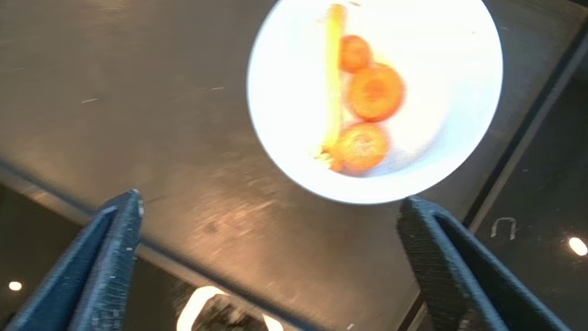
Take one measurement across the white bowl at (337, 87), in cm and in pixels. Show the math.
Physical size ≈ 12.5 cm
Edge pixels: (247, 87), (501, 87)
Apparent size = 501 - 247 = 254 px
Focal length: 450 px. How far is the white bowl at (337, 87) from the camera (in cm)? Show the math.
Distance = focal length × physical size / apparent size = 450 × 12.5 / 254 = 22.1 cm
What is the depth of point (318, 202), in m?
0.283
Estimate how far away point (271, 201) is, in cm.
29.1
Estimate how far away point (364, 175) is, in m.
0.268
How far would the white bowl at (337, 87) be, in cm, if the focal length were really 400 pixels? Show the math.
Distance = focal length × physical size / apparent size = 400 × 12.5 / 254 = 19.7 cm
